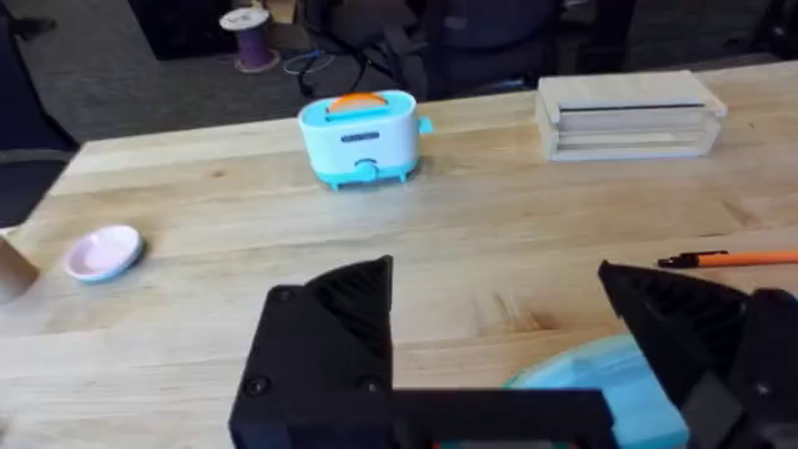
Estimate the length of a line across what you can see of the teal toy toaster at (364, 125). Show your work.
Physical size ~ 10.5 cm
Edge pixels: (361, 94), (371, 181)
Apparent size = sqrt((371 - 361)**2 + (181 - 94)**2) = 88 px
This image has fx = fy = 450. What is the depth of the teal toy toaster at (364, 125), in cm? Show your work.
Distance from the camera = focal length * physical size / apparent size = 450 * 10.5 / 88 = 53.7 cm
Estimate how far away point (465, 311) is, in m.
0.417
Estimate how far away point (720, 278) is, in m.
0.405
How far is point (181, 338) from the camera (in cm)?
43.7
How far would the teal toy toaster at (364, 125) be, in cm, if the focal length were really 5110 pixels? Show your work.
Distance from the camera = focal length * physical size / apparent size = 5110 * 10.5 / 88 = 609.7 cm
